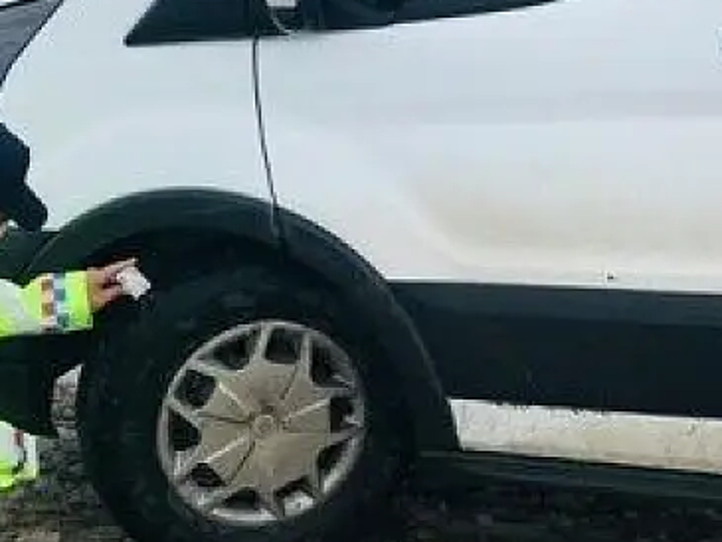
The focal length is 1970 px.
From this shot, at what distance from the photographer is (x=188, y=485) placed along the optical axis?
4.14 metres

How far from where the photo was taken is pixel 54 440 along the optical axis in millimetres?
5154

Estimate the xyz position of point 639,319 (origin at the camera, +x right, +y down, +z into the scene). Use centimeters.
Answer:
(53, 9, 382)

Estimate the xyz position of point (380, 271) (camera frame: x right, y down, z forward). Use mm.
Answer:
(38, 2, 3949)

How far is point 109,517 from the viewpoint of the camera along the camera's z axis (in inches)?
184

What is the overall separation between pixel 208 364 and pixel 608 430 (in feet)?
2.70

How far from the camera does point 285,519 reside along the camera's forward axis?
4.17 m

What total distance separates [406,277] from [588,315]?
14.4 inches

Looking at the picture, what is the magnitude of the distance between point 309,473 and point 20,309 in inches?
28.9

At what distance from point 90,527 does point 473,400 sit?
111 centimetres

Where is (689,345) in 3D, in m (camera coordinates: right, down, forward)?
(0.62, 0.14, 3.79)

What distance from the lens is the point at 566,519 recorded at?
4.74 m

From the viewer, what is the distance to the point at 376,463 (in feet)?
13.7

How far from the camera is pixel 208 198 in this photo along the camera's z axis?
400 centimetres

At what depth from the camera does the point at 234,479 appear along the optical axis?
4.14 m

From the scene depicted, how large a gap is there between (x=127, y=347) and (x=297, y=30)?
0.75m

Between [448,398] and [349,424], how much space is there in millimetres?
262

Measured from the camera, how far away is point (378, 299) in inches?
156
